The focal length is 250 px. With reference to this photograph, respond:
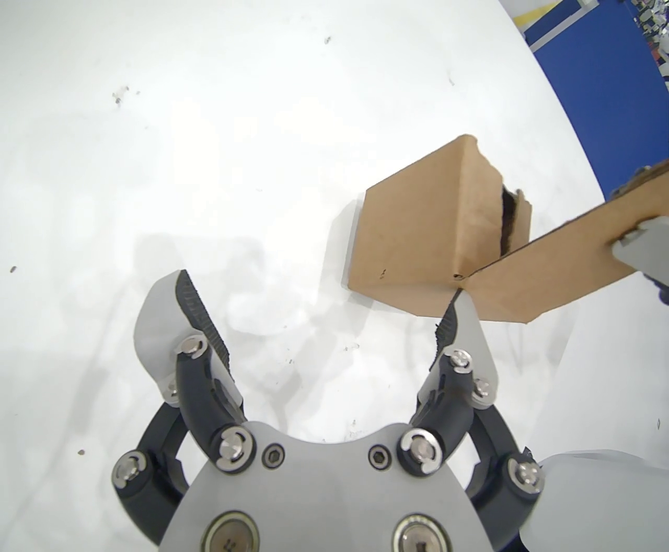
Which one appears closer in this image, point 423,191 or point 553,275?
point 553,275

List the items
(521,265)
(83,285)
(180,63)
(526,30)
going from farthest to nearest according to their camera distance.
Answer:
(526,30), (180,63), (83,285), (521,265)

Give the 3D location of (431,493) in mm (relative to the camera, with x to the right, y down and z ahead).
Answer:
(23, 45, 51)

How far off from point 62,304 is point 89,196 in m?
0.058

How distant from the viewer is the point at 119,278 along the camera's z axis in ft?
0.423

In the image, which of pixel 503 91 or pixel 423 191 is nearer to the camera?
pixel 423 191

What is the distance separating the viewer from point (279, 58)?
186mm

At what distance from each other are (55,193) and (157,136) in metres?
0.062

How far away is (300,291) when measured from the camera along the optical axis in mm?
171

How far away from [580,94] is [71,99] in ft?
3.778

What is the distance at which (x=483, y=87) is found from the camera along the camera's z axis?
0.304 meters

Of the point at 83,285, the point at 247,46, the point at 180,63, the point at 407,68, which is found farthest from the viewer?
the point at 407,68

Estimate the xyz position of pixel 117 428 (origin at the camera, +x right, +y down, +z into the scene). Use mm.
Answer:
(-107, 75, 120)

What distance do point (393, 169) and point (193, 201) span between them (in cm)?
16.6

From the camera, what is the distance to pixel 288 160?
0.587 feet

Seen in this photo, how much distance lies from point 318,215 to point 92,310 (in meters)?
0.145

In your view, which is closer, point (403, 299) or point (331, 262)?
point (403, 299)

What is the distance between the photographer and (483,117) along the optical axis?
0.293m

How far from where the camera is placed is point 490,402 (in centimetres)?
7.8

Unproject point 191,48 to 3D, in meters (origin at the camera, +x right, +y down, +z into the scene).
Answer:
(-0.091, -0.159, 0.158)

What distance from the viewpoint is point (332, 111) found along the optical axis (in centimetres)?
20.0

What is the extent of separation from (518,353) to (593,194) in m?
0.407

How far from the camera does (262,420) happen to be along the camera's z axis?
0.496ft
